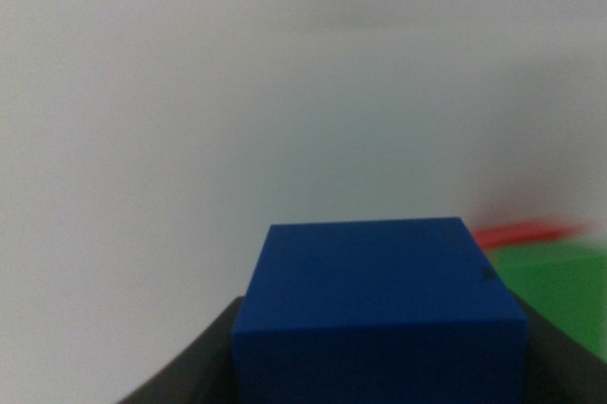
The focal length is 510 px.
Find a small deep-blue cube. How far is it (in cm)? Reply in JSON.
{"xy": [383, 320], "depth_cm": 8.9}
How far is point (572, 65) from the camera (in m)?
0.30
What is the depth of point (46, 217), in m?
0.28
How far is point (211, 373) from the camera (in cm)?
8.5
